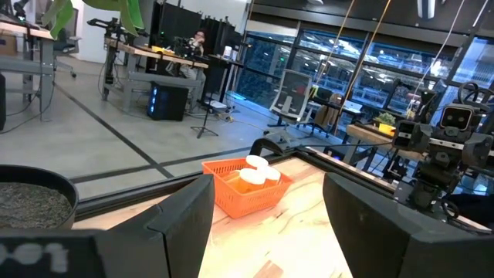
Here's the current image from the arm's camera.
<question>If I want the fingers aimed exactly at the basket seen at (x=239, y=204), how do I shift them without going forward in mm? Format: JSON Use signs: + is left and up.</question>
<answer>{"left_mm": 25, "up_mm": -171}</answer>
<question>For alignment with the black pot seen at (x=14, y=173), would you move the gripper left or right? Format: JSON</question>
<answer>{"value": "left"}</answer>
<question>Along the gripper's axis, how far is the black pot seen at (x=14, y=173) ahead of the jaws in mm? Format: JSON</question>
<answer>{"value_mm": 100}</answer>
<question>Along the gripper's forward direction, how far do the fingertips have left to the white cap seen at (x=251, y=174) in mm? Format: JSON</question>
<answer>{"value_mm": 289}</answer>
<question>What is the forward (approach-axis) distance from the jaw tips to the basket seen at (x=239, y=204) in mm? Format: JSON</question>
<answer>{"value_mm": 238}</answer>
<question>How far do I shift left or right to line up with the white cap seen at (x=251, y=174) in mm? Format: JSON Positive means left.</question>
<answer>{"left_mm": 7}</answer>
